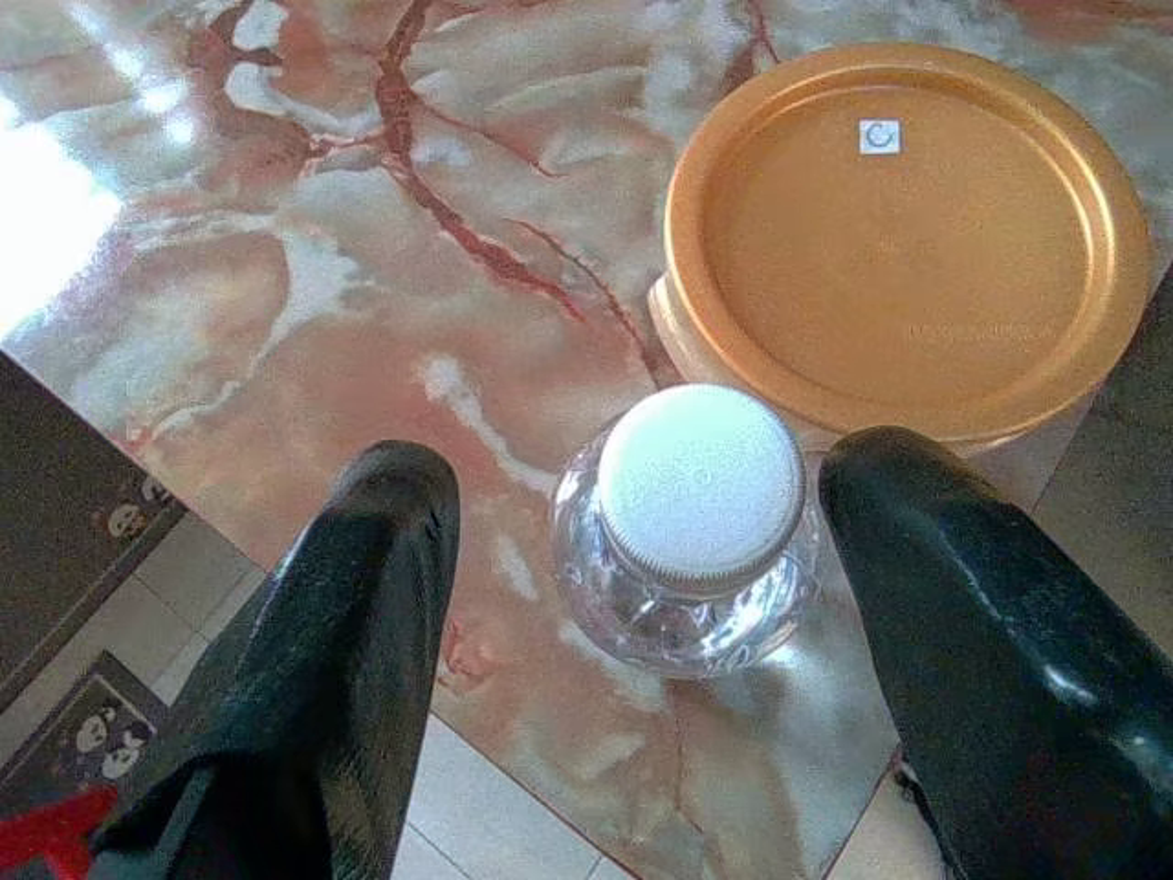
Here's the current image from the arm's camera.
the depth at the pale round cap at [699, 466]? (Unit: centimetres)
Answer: Roughly 9.8 centimetres.
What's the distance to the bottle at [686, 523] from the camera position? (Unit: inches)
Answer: About 3.8 inches from the camera.
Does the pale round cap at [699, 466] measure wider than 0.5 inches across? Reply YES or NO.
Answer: YES.
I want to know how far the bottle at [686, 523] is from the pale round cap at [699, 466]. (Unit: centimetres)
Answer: My estimate is 0.8 centimetres.
